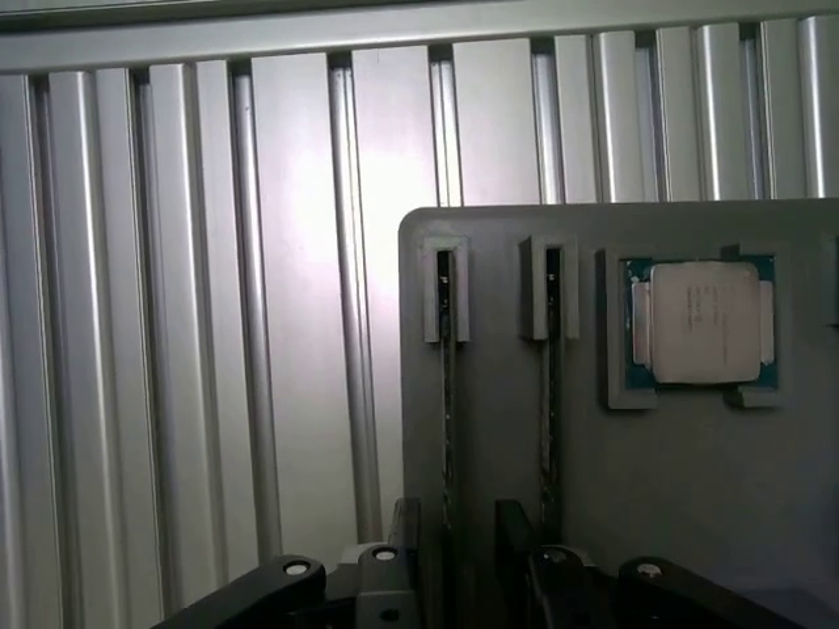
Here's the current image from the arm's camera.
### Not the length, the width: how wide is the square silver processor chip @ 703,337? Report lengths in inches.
1.5

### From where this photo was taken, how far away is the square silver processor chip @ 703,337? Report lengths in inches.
7.0

